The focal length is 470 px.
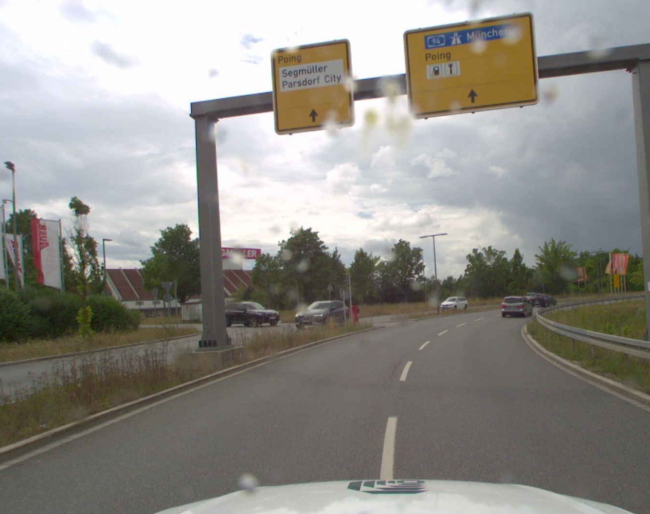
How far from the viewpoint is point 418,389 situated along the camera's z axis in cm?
805

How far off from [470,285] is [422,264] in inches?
424

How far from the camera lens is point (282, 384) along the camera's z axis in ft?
29.2

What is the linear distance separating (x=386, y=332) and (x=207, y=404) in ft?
51.4

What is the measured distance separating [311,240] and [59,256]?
35577 mm

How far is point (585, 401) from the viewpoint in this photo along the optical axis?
6.66 metres

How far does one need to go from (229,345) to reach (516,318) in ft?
83.7

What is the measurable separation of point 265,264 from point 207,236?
4484 cm

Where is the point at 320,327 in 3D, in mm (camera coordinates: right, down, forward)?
(-76, 3347, 22460)

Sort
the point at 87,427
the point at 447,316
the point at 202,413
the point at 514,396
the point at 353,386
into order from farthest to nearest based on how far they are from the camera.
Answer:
1. the point at 447,316
2. the point at 353,386
3. the point at 514,396
4. the point at 202,413
5. the point at 87,427

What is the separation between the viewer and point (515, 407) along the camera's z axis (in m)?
6.44

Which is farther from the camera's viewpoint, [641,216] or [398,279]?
[398,279]

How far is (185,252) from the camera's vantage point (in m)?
61.0

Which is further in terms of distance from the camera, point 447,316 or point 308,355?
point 447,316

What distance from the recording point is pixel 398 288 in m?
67.6

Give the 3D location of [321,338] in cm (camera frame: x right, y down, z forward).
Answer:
(-3, 319, 1866)

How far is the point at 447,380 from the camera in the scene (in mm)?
9014

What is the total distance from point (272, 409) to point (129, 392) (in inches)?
95.4

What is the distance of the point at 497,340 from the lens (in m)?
17.0

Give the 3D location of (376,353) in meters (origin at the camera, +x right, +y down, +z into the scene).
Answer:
(1.59, 2.83, 13.73)

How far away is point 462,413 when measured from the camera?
6.18m

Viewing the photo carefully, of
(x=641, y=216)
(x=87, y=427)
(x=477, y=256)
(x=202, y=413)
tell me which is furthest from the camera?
(x=477, y=256)
